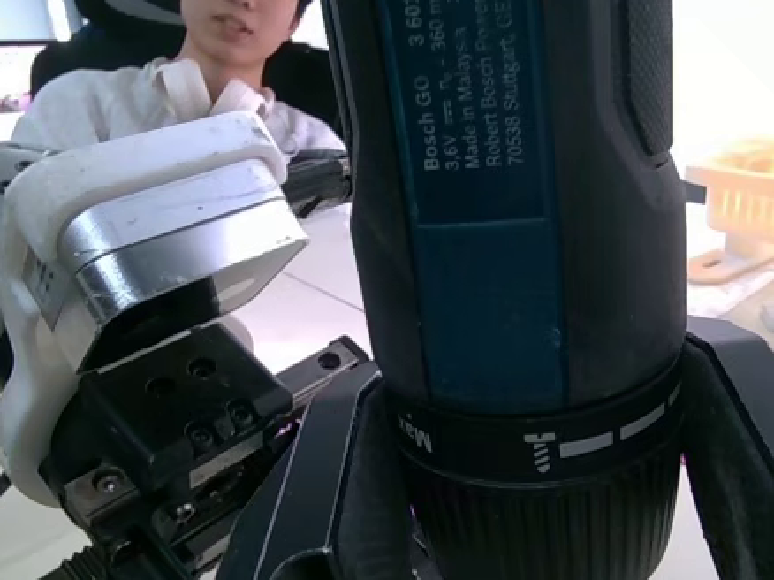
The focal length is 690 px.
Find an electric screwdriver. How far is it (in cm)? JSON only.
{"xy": [499, 32], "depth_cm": 6.1}
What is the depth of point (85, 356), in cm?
11.8
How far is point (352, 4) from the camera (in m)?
0.06
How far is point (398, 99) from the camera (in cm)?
6.5
